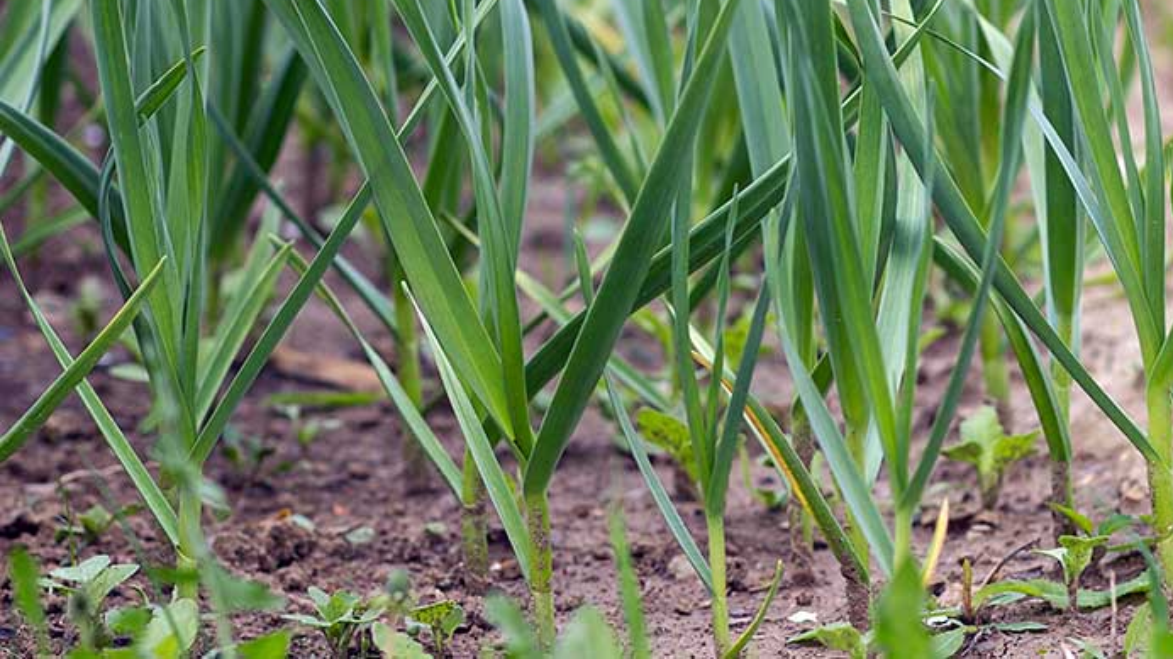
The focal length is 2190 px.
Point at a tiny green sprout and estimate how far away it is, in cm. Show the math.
Location: (990, 451)
Opposite edges: (985, 405), (995, 505)
Span in pixels = √((995 - 985)² + (505 - 405)²) = 100 px
Physical span ≈ 5.0 cm
Distance = focal length · physical span / span in pixels = 2190 · 5.0 / 100 = 109.5 cm
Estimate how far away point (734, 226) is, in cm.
88.8
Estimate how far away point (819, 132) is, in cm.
82.1
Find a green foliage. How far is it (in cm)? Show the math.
Location: (338, 617)
Opposite edges: (283, 615), (373, 622)
Span in pixels = √((373 - 283)² + (622 - 615)²) = 90 px
Physical span ≈ 3.8 cm
Distance = focal length · physical span / span in pixels = 2190 · 3.8 / 90 = 92.5 cm
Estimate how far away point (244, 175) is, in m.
1.198
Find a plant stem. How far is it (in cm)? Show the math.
Location: (1063, 407)
Opposite edges: (1056, 537), (1065, 312)
Span in pixels = √((1065 - 1056)² + (537 - 312)²) = 225 px
Physical span ≈ 10.4 cm
Distance = focal length · physical span / span in pixels = 2190 · 10.4 / 225 = 101.2 cm
